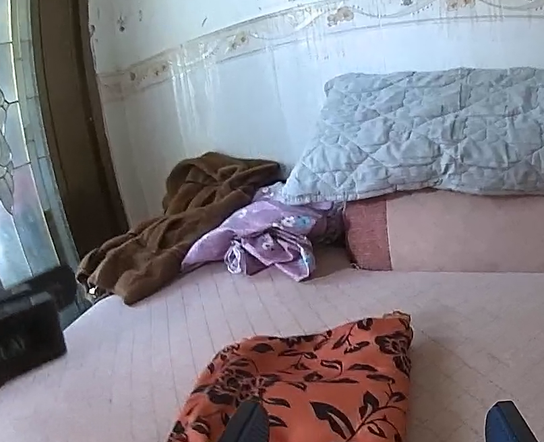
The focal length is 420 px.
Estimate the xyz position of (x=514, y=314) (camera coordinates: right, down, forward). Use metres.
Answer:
(0.342, 0.128, 0.504)

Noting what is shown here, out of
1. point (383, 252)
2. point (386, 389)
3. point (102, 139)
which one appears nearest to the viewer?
point (386, 389)

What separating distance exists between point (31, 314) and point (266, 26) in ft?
3.57

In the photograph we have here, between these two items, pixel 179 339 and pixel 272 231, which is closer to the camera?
pixel 179 339

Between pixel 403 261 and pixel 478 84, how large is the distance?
396mm

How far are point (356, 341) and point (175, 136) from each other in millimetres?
1023

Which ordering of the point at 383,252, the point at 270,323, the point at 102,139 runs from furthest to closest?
1. the point at 102,139
2. the point at 383,252
3. the point at 270,323

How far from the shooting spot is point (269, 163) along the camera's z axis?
1.13 m

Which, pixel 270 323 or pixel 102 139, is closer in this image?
pixel 270 323

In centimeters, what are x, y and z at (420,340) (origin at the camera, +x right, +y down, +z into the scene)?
(19.4, 15.6, 50.2)

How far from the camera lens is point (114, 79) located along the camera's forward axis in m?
1.30

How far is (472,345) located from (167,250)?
0.63 meters

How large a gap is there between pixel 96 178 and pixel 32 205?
0.836 feet

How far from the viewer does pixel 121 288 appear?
83.6 centimetres

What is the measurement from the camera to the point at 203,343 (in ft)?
2.01

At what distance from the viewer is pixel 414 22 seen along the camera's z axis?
87.7 centimetres

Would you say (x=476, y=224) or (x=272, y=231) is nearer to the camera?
(x=476, y=224)

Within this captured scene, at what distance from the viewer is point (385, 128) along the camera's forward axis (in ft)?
2.36

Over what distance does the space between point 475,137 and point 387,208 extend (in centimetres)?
21.1

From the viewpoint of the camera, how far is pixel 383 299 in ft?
2.08

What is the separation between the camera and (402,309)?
591 mm

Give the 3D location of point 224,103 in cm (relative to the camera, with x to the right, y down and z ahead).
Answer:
(-14.8, -34.2, 117.4)

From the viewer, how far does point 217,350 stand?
585 mm
